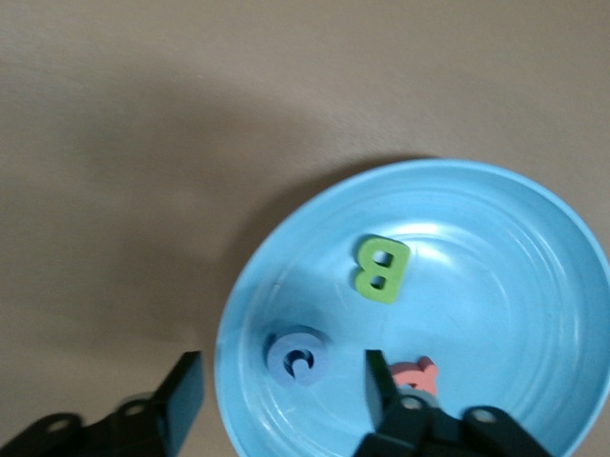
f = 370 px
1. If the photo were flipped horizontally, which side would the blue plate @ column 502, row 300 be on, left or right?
left
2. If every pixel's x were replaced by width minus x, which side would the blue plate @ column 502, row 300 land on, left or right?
left
